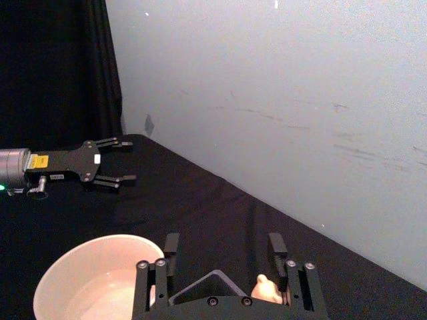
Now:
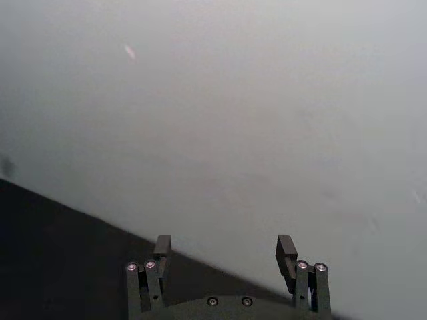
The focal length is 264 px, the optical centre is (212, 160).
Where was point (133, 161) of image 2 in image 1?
[266, 125]
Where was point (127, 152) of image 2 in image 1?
[260, 115]
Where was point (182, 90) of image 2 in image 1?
[335, 44]
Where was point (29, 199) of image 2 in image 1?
[165, 155]
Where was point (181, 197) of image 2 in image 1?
[315, 167]
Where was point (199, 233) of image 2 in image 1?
[332, 209]
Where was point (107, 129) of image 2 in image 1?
[242, 91]
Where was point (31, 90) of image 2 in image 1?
[173, 55]
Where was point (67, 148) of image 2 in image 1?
[201, 110]
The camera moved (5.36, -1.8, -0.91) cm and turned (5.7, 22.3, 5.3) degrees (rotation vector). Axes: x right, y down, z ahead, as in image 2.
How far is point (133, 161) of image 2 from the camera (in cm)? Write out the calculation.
Same point in image 1: (266, 125)
Lens distortion: small
Without the rotation = (266, 125) rotated by (-5.7, -22.3, -5.3) degrees = (160, 152)
Shift in x = 160 - 133 = 27 px
Pixels from centre = 160 - 212 = -52 px
Depth = (focal length * move right - pixels from centre * move ahead) / shift = (264 * 5.36 - (-52) * (-0.91)) / 27 = (1415.04 - 47.32) / 27 = 1367.72 / 27 = 50.7 cm
